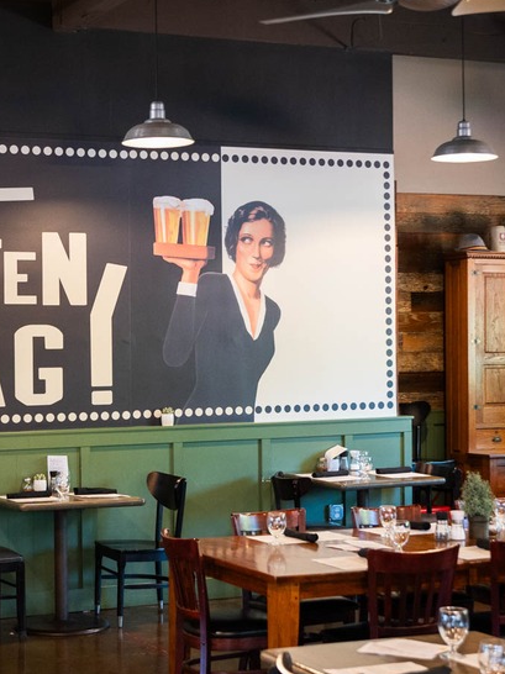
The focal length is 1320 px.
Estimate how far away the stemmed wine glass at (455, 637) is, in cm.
367.0
